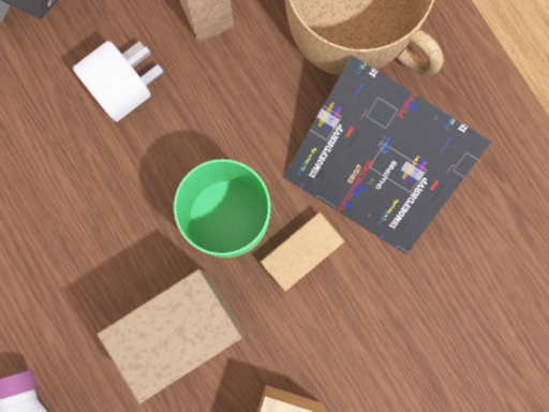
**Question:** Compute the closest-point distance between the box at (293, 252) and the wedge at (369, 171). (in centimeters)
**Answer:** 1

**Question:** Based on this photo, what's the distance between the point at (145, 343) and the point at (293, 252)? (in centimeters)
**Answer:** 13

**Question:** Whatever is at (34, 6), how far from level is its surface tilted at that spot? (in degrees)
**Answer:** 61

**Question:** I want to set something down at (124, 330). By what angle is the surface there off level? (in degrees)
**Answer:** 0

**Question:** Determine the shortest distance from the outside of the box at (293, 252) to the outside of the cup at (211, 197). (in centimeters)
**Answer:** 1

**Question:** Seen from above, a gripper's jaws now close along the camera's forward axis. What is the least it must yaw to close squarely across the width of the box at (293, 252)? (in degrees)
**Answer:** 40

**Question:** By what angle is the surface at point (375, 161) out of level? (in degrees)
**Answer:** 44

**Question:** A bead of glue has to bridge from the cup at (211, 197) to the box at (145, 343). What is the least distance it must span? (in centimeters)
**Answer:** 1

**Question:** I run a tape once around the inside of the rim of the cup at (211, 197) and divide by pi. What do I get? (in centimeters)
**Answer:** 6

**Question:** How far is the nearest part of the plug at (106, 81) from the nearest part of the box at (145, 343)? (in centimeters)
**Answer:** 13

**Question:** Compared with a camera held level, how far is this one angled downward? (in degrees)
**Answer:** 84

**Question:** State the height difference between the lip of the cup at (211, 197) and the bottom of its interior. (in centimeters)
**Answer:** 8

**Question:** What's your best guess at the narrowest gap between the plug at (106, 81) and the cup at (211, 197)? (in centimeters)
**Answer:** 7

